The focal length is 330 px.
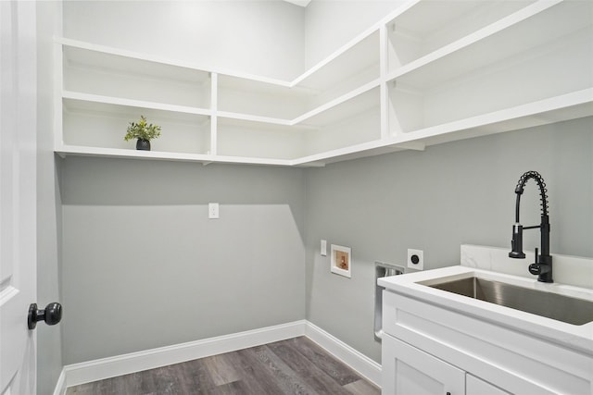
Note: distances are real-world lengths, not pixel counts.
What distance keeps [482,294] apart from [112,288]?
7.27 feet

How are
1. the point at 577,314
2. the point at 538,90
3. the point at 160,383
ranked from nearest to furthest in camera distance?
the point at 577,314, the point at 538,90, the point at 160,383

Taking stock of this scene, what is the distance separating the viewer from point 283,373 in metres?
2.27

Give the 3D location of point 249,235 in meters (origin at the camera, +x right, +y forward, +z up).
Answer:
(-0.38, 2.71, -0.31)

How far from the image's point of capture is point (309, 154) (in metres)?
2.90

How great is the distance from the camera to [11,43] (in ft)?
2.31

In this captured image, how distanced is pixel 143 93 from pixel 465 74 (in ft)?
6.69

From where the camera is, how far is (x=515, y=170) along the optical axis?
1438 mm

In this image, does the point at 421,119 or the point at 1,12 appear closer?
the point at 1,12

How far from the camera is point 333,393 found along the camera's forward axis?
203 centimetres

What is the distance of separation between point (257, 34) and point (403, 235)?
204 cm

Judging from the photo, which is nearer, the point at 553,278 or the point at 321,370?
the point at 553,278

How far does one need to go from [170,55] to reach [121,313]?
73.8 inches

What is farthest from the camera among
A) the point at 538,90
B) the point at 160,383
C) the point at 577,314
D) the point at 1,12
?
the point at 160,383

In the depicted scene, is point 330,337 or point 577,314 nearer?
point 577,314

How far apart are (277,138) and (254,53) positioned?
74 centimetres

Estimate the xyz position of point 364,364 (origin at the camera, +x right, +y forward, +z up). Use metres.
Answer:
(0.46, 2.22, -1.12)

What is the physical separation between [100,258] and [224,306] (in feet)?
3.14

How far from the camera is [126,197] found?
7.48ft

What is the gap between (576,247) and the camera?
4.06ft

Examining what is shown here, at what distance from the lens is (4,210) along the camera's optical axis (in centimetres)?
66

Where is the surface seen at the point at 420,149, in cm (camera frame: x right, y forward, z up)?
(67, 178, 26)

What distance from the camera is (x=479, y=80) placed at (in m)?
1.56
